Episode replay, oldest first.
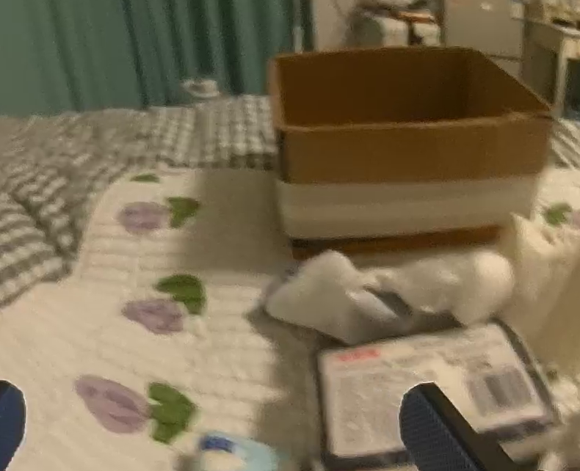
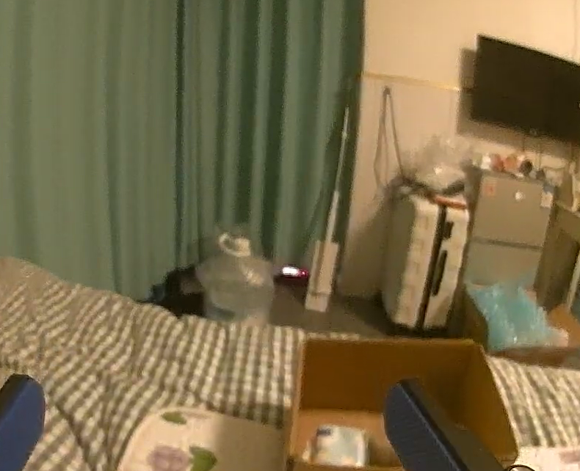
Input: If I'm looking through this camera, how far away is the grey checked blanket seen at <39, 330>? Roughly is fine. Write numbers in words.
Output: five hundred ninety-one millimetres
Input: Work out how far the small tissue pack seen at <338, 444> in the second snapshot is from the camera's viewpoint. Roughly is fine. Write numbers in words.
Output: four hundred twenty millimetres
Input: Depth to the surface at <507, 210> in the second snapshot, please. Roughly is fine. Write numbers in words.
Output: one thousand eight hundred thirty-seven millimetres
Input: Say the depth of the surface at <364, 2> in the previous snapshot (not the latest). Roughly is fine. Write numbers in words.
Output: one thousand nine hundred sixty-nine millimetres
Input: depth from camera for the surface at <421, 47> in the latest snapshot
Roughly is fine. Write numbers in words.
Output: two thousand forty-one millimetres
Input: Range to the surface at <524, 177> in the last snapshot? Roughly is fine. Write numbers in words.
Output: one thousand eight hundred thirty millimetres
